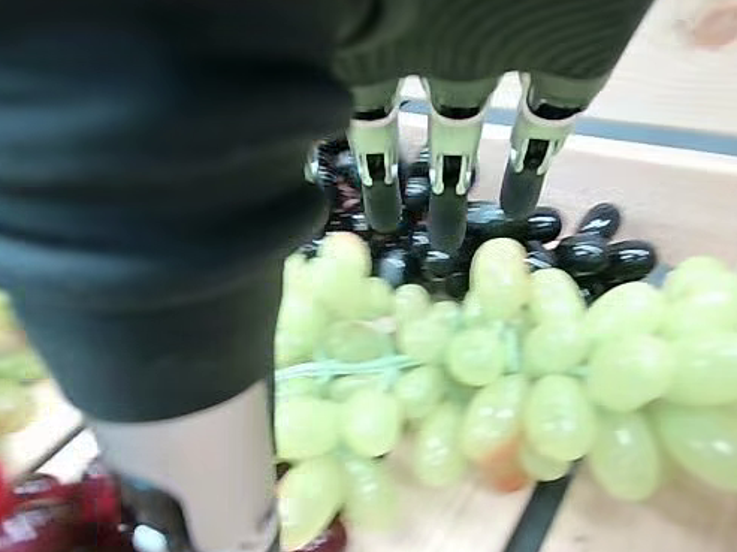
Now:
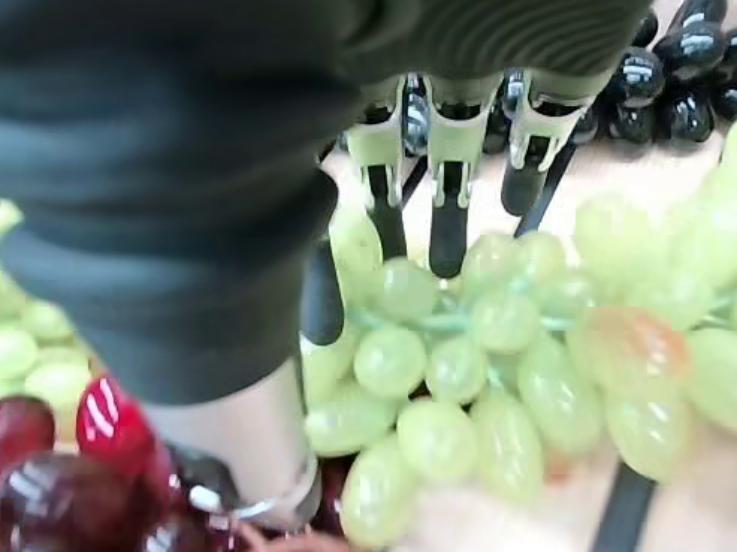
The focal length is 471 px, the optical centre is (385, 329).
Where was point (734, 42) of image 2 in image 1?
[619, 255]
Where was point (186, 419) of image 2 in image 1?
on the gripper
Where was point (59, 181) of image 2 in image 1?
on the gripper
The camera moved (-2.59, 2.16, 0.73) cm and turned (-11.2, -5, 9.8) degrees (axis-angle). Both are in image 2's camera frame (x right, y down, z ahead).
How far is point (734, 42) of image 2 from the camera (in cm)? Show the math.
Match in image 1: (619, 255)
Lens distortion: small
Without the rotation = (619, 255) rotated by (11.2, 5, -9.8) degrees = (663, 102)
Shift in x = 663 - 734 = -71 px
Pixels from centre = 663 - 385 = 278 px
Depth = (focal length · move right - pixels from centre · move ahead) / shift = (471 · (-2.59) - 278 · 0.73) / (-71) = (-1219.89 - 202.94) / (-71) = -1422.83 / (-71) = 20.0 cm
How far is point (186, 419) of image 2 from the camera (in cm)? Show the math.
Match in image 1: it moves with the camera, so can't triangulate
Depth ≈ 7.0 cm
